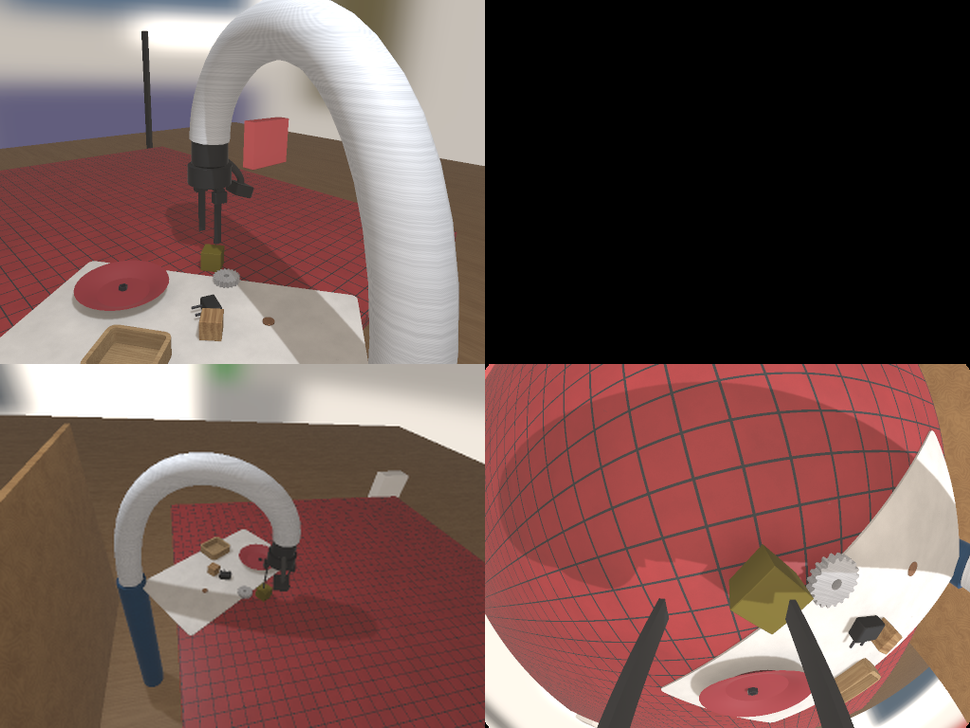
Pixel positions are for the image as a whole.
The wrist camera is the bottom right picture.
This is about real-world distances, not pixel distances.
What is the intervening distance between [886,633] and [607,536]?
30.8 centimetres

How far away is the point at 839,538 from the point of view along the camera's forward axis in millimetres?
132

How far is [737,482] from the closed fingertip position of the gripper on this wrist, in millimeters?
80

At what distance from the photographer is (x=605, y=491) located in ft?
0.387

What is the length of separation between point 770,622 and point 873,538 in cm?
11.7

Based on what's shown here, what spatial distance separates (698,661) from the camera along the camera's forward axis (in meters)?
0.178

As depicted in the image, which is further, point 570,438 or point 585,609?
point 585,609

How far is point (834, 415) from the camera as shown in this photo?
100 mm

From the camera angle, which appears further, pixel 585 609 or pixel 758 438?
pixel 585 609

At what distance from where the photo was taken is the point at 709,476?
0.385ft

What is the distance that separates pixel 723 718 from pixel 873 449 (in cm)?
45.8

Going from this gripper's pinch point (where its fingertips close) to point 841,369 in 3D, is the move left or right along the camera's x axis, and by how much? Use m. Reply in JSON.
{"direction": "right", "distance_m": 0.095}

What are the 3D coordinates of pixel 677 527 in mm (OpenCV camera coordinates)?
(-35, -13, 129)

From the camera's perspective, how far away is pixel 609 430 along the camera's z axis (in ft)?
0.335

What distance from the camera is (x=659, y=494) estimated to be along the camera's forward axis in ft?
0.396

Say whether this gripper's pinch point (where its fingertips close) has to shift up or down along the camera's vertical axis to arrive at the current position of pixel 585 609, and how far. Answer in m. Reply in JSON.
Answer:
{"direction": "down", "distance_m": 0.038}

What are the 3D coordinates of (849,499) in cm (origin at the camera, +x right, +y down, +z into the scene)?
(9.6, -3.6, 12.2)

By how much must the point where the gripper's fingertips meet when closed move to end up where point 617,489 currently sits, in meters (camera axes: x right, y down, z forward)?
(-0.082, -0.075, 0.026)

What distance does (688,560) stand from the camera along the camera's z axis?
137 mm

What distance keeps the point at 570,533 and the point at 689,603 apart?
129 millimetres

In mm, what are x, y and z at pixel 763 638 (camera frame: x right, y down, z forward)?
(34, 89, 162)

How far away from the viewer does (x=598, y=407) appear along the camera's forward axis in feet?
0.308

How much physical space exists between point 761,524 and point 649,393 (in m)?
0.129

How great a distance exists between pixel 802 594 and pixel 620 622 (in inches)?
6.79
